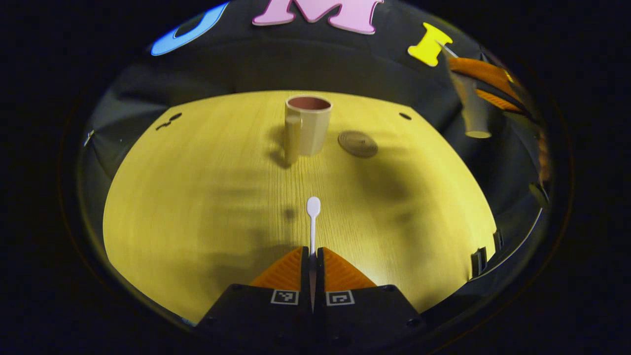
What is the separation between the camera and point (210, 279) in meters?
0.128

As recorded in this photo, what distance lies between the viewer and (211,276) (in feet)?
0.433

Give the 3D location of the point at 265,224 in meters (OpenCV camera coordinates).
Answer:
(-0.064, 0.064, 0.193)

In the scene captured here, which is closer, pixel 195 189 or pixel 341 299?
pixel 341 299

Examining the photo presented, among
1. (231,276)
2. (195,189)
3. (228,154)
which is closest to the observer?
(231,276)

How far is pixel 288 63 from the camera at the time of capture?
35.0cm

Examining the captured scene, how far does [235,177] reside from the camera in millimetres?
231

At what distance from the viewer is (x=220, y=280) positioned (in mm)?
132

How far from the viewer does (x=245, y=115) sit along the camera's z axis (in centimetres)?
34.1

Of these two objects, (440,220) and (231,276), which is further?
(440,220)

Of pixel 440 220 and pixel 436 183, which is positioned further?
pixel 436 183

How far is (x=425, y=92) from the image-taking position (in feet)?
1.378

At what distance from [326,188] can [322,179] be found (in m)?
0.018

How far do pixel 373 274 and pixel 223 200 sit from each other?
24.3 cm

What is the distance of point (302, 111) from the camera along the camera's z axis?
206mm

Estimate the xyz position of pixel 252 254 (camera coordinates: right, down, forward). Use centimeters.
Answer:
(-7.7, 10.3, 16.4)

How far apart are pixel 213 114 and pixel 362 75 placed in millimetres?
490

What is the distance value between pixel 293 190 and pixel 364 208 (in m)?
0.114

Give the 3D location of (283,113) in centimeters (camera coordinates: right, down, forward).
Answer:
(-8.0, -19.5, 36.3)

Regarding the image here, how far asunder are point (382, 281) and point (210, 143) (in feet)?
1.348

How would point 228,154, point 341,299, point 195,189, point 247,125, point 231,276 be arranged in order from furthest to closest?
point 247,125
point 228,154
point 195,189
point 231,276
point 341,299

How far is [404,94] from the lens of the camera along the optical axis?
17.98 inches

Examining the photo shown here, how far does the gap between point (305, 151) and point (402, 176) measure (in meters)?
0.200
